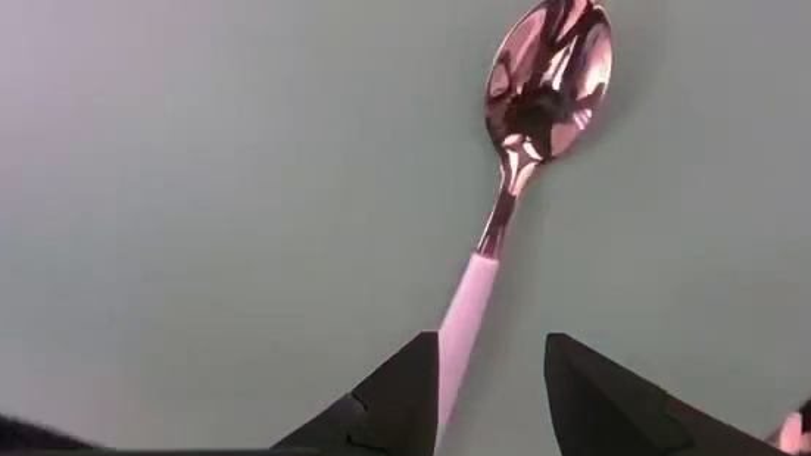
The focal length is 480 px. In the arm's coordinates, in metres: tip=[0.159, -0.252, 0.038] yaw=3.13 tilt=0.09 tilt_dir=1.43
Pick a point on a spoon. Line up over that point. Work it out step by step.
Spoon: at (501, 199)
Where the gripper would land: (485, 275)
Error right in the picture ~ 0.004 m
Error up in the picture ~ 0.024 m
Picture right, in the arm's axes = (cos(yaw), sin(yaw)) = (cos(3.13), sin(3.13)) = (-1.000, 0.012)
Picture up, in the arm's axes = (-sin(yaw), cos(yaw)) = (-0.012, -1.000)
Move = error right * picture right + error up * picture up = 0.004 * (-1.000, 0.012) + 0.024 * (-0.012, -1.000) = (-0.004, -0.024) m
Target = tip + move = (0.159, -0.252) + (-0.004, -0.024) = (0.155, -0.276) m
Length of the move = sqrt((-0.004)**2 + (-0.024)**2) = 0.024 m
Lined up to begin with (within 0.02 m)? 0.024 >= 0.02, so no
